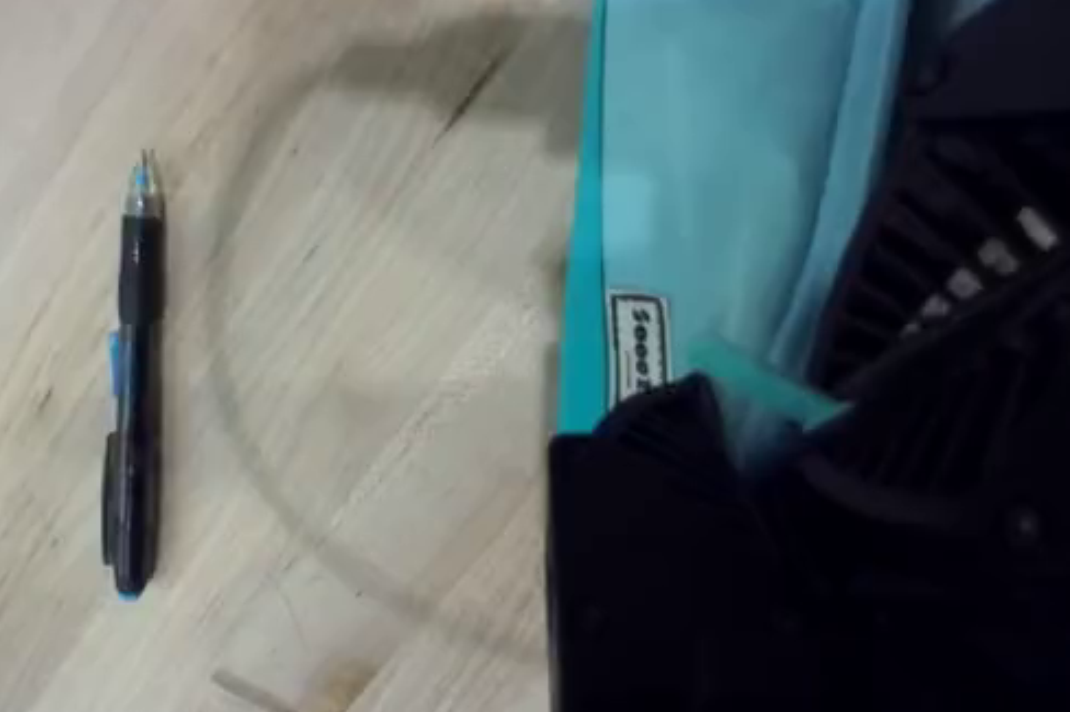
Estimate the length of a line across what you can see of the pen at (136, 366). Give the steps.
True span ≈ 14.6 cm
Edge pixels: (126, 596), (147, 152)
Apparent span = sqrt((147 - 126)^2 + (596 - 152)^2) = 444 px
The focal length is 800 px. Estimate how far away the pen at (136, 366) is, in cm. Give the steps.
Distance from the camera = focal length * true span / apparent span = 800 * 14.6 / 444 = 26.3 cm
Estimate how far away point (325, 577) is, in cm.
27.5
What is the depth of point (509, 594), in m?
0.273
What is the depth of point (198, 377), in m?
0.265
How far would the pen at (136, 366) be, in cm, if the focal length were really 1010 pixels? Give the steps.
Distance from the camera = focal length * true span / apparent span = 1010 * 14.6 / 444 = 33.2 cm
